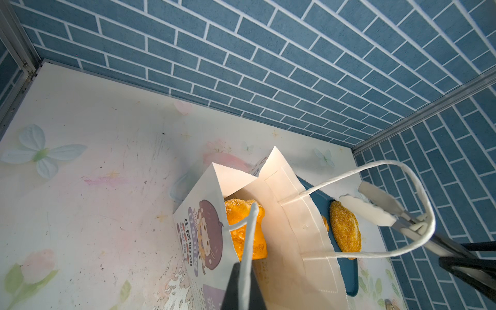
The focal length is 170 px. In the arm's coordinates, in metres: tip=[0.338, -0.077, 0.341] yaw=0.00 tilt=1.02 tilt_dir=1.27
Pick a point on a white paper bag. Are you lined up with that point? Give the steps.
White paper bag: at (207, 247)
Spot straight below the gripper: (169, 269)
Offset right in the picture: about 0.014 m
Offset up in the picture: about 0.021 m
Picture right, in the arm's axes = (cos(yaw), sin(yaw)) = (cos(0.00), sin(0.00)) = (1.000, 0.000)
Picture up, in the arm's axes = (-sin(yaw), cos(yaw)) = (0.000, 1.000)
Move = offset right * picture right + offset up * picture up = 0.014 * (1.000, 0.000) + 0.021 * (0.000, 1.000) = (0.014, 0.021) m
Goal = tip + move = (0.338, -0.077) + (0.014, 0.021) = (0.352, -0.056) m
Length of the move = sqrt(0.014^2 + 0.021^2) = 0.025 m
Lined up (within 0.02 m)? 0.025 >= 0.02, so no
